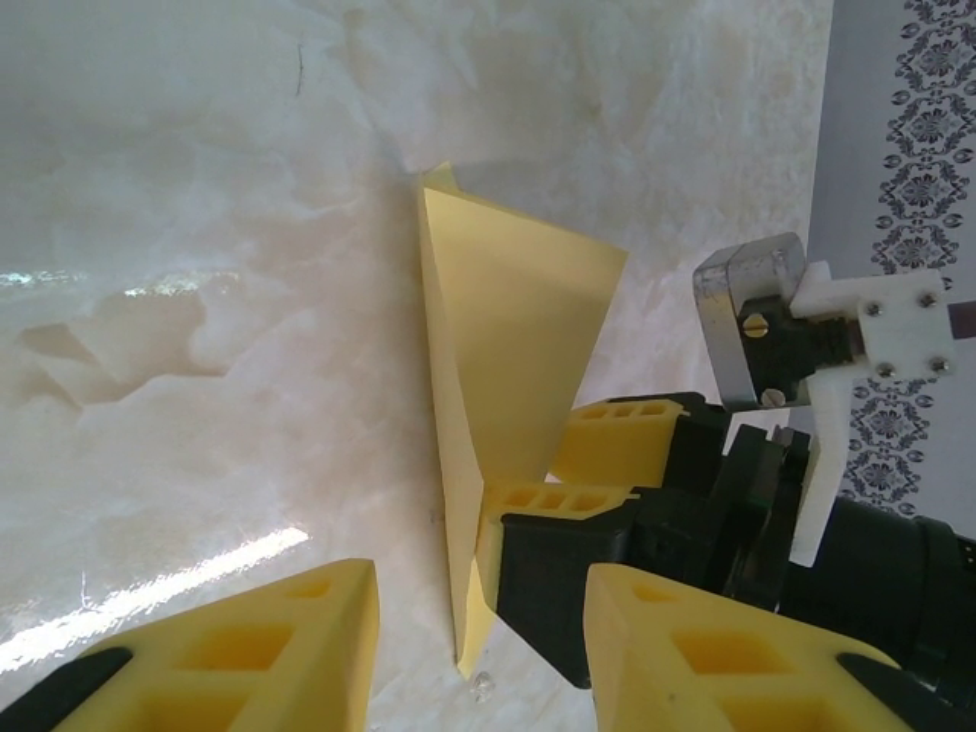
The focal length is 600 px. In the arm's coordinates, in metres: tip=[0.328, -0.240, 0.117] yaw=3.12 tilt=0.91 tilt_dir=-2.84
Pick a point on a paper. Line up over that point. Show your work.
Paper: pixel (496, 427)
Where the gripper would land: (182, 450)
Offset right in the image ≈ 0.098 m
Offset up in the image ≈ -0.011 m, ignoring height (the point only appears above the landing spot because of the viewpoint)
Image right, in the arm's axes = (cos(yaw), sin(yaw)) = (cos(3.12), sin(3.12)) = (-1.000, 0.022)
Image up, in the arm's axes = (-sin(yaw), cos(yaw)) = (-0.022, -1.000)
Move = offset right * image right + offset up * image up = 0.098 * (-1.000, 0.022) + (-0.011) * (-0.022, -1.000) = (-0.098, 0.013) m
Target = tip + move = (0.328, -0.240) + (-0.098, 0.013) = (0.230, -0.227) m
Distance to move = sqrt((-0.098)^2 + 0.013^2) = 0.099 m
Lined up before moving (within 0.02 m)? 0.099 >= 0.02, so no
